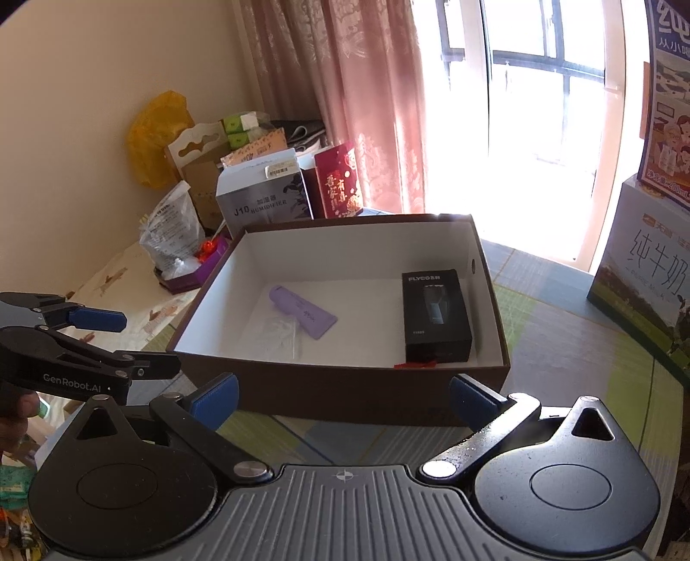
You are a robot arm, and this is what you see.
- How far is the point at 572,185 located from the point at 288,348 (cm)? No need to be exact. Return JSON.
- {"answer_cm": 151}
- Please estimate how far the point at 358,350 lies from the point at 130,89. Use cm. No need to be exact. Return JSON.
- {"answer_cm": 176}
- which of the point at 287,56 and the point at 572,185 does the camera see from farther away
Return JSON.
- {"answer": "point at 287,56"}
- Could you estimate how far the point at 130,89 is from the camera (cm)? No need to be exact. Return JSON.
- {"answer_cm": 113}
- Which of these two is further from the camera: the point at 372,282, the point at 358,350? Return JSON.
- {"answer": "point at 372,282"}
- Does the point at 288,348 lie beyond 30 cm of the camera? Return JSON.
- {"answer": true}
